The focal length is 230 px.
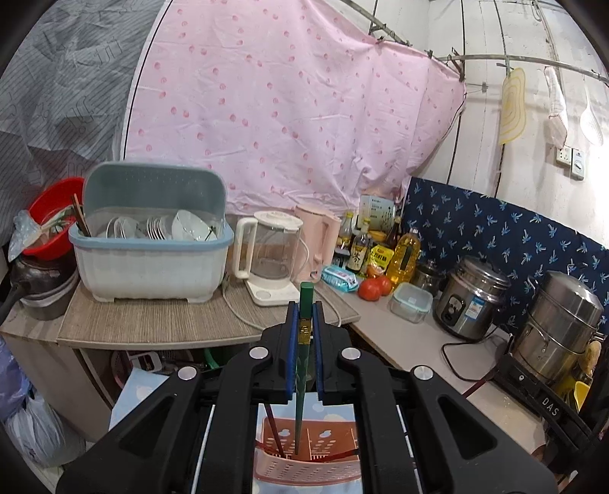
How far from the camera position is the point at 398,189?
114.9cm

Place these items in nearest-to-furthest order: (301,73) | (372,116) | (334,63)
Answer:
(301,73) < (334,63) < (372,116)

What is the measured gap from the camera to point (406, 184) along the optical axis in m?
1.136

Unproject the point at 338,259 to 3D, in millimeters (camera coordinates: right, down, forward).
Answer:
(142, 53, 976)

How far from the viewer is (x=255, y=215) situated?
61.8 centimetres

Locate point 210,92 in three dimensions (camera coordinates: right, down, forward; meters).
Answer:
(-0.277, -0.454, 0.537)

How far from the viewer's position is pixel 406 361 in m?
0.530

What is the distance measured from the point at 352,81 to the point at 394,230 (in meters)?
0.706

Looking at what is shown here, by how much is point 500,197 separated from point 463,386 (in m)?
0.858

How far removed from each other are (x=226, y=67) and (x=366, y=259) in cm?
91.3

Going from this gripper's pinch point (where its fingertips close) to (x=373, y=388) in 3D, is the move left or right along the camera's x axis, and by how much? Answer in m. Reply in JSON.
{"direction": "right", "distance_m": 0.020}

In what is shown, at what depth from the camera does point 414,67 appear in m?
0.769

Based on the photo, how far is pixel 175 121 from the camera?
529 mm

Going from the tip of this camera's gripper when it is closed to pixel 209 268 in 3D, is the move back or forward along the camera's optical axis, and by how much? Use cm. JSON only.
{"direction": "forward", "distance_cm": 36.3}

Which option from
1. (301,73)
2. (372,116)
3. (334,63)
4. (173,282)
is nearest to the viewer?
(173,282)

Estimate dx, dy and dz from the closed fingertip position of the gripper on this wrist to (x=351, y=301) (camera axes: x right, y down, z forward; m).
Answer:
(0.159, 0.155, 0.649)

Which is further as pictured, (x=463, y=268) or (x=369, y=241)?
(x=369, y=241)

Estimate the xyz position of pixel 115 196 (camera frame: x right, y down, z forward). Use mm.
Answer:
(-533, -141, 486)

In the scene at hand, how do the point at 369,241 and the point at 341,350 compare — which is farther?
the point at 369,241

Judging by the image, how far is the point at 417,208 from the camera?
112.2 cm

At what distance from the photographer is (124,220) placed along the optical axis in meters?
0.479

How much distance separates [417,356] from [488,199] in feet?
2.412

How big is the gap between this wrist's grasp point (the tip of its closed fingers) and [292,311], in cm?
2.2

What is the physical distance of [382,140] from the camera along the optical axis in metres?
0.944

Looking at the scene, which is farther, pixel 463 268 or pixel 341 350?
pixel 463 268

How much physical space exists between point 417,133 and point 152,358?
1449mm

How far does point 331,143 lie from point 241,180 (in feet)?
1.227
